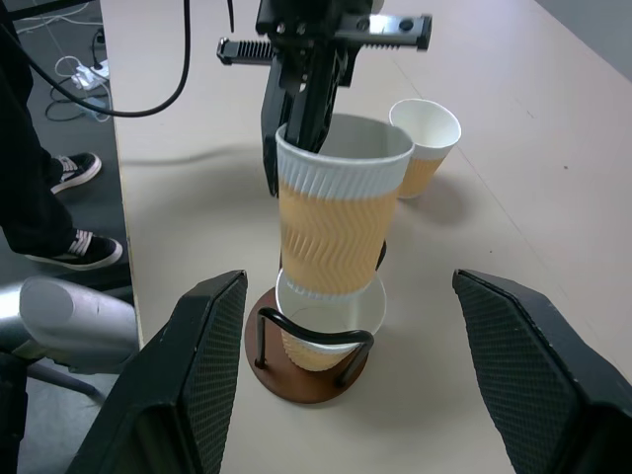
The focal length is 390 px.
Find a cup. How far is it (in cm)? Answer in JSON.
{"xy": [339, 192], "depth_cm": 17.1}
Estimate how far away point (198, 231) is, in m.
0.38
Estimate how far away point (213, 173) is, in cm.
42.1
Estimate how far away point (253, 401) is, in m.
0.30
